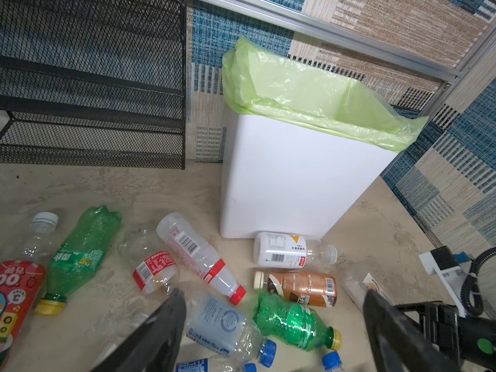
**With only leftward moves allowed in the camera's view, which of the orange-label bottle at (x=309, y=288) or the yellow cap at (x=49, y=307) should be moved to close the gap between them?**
the orange-label bottle

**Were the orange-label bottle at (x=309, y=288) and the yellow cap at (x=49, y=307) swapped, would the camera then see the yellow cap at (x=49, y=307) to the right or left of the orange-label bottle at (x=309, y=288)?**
right

